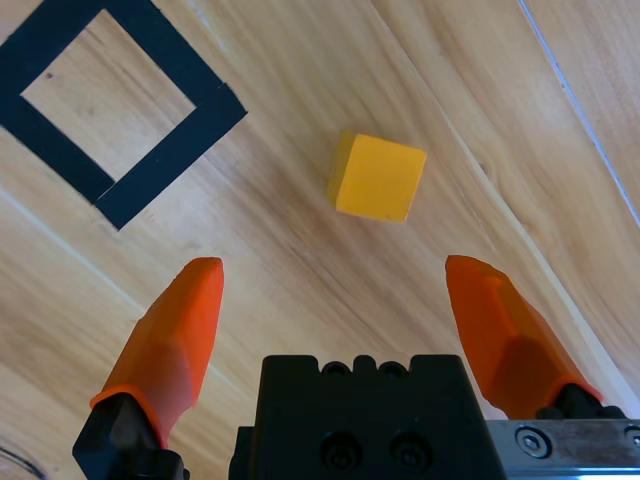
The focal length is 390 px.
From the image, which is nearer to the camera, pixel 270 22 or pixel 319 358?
pixel 270 22

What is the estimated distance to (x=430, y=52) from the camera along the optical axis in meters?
0.218

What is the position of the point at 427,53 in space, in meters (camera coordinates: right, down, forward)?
(0.060, -0.109, 0.218)

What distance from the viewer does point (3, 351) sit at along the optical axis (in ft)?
0.799

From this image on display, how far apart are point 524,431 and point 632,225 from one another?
265mm

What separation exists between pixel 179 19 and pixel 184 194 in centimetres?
9.1

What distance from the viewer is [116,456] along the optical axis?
0.251 feet

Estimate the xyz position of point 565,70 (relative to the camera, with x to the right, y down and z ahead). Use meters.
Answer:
(0.146, -0.105, 0.229)

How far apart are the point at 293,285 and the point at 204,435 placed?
0.133m

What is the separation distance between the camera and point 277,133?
8.74 inches

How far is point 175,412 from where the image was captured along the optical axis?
101 mm

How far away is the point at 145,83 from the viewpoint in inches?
8.12

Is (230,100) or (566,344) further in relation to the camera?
(566,344)

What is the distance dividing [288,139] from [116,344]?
170 mm

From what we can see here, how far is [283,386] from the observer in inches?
2.92

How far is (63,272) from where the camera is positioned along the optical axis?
23.2 cm

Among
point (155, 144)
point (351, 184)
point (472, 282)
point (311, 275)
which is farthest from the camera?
point (311, 275)

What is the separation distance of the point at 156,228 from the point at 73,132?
0.217 feet

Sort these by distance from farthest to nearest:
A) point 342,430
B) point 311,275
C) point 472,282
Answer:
point 311,275, point 472,282, point 342,430

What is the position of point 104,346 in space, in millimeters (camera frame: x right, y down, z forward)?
(-139, 63, 250)

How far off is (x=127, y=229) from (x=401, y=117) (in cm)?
17.3

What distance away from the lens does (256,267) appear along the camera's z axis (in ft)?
0.806
